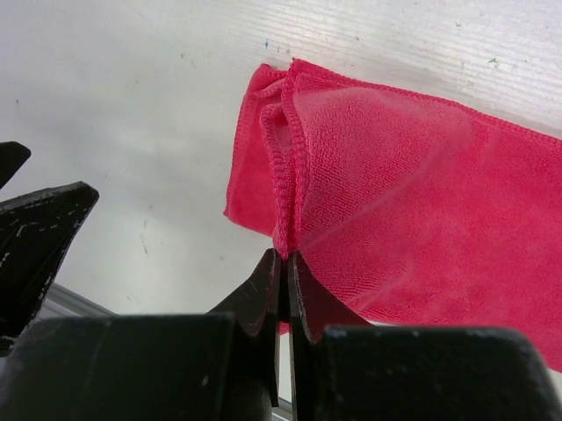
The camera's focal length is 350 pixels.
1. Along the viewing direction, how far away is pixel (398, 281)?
The camera is 264 mm from pixel (398, 281).
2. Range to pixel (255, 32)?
264 mm from the camera.
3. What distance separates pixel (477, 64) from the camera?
225 mm or so.
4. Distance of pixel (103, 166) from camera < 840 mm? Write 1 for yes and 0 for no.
1
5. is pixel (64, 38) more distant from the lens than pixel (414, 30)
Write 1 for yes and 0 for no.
1
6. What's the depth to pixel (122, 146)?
Around 345 mm.
